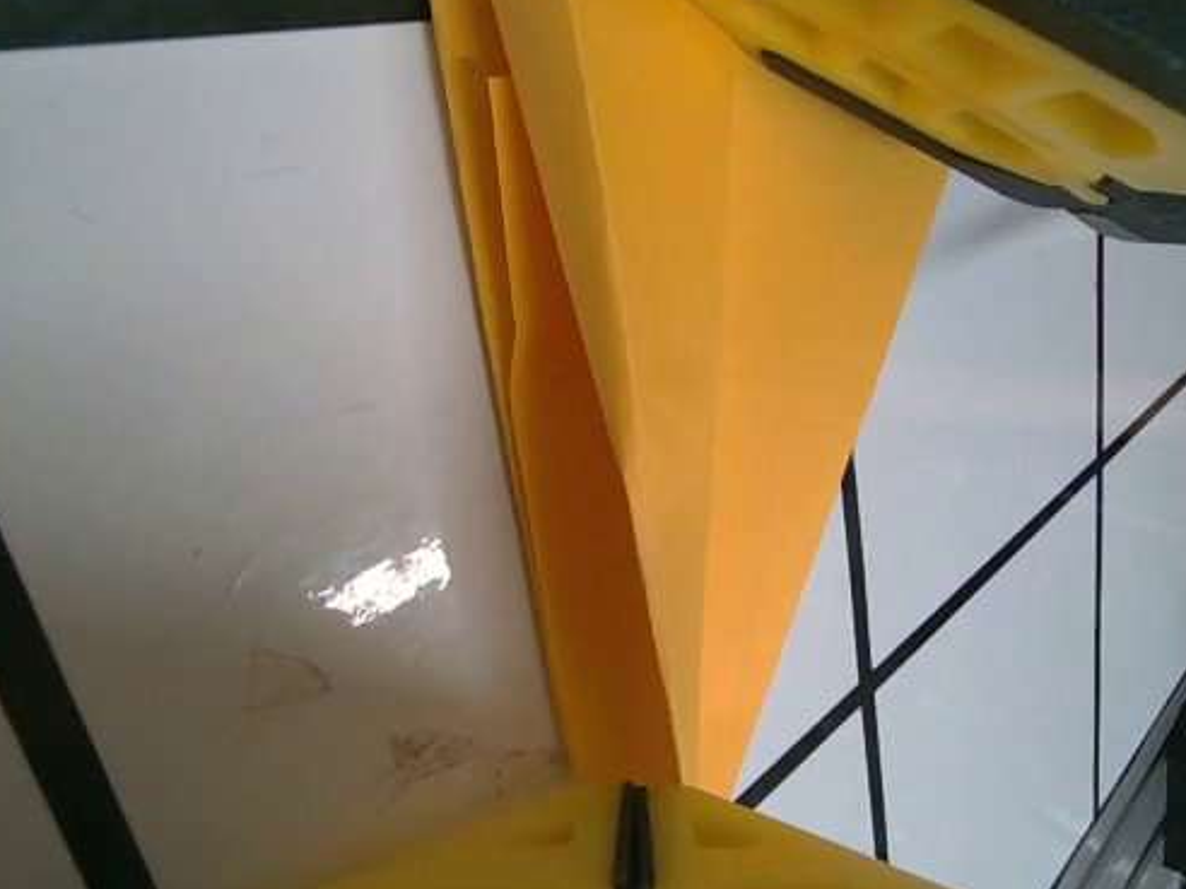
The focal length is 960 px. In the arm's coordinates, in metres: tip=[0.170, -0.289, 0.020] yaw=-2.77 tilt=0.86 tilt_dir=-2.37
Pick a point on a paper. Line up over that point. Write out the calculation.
Paper: at (724, 379)
Where the gripper would land: (559, 790)
Error right in the picture ≈ 0.024 m
Error up in the picture ≈ 0.043 m
Picture right, in the arm's axes = (cos(yaw), sin(yaw)) = (cos(-2.77), sin(-2.77)) = (-0.932, -0.363)
Picture up, in the arm's axes = (-sin(yaw), cos(yaw)) = (0.363, -0.932)
Move = error right × picture right + error up × picture up = 0.024 × (-0.932, -0.363) + 0.043 × (0.363, -0.932) = (-0.007, -0.049) m
New position = tip + move = (0.170, -0.289) + (-0.007, -0.049) = (0.163, -0.338) m
Length of the move = √((-0.007)² + (-0.049)²) = 0.049 m
Lined up to begin with (within 0.02 m)? 0.049 ≥ 0.02, so no
